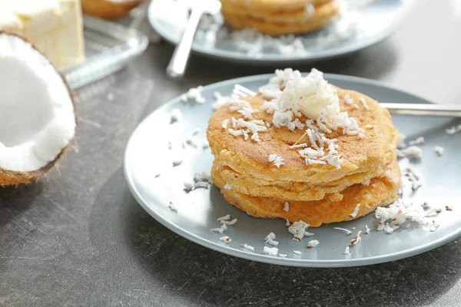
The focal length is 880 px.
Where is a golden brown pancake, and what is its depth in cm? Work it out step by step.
Pixel: (293, 160)
Edge pixels: (211, 150), (396, 140)
Size in pixels = sqrt((396 - 211)^2 + (150 - 140)^2) = 185 px
True size ≈ 11.0 cm
Distance from the camera = focal length * true size / size in pixels = 880 * 11.0 / 185 = 52.3 cm
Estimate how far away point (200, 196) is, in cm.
54.8
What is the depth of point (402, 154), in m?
0.579
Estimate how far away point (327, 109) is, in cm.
53.4
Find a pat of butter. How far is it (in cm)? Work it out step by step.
Pixel: (317, 103)
Edge pixels: (300, 110), (336, 95)
Size in pixels = sqrt((336 - 300)^2 + (110 - 95)^2) = 39 px
True size ≈ 2.4 cm
Distance from the camera = focal length * true size / size in pixels = 880 * 2.4 / 39 = 54.2 cm
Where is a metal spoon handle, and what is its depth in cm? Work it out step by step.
Pixel: (184, 45)
Edge pixels: (172, 77), (200, 5)
Size in pixels = sqrt((200 - 172)^2 + (77 - 5)^2) = 77 px
True size ≈ 5.5 cm
Distance from the camera = focal length * true size / size in pixels = 880 * 5.5 / 77 = 62.9 cm
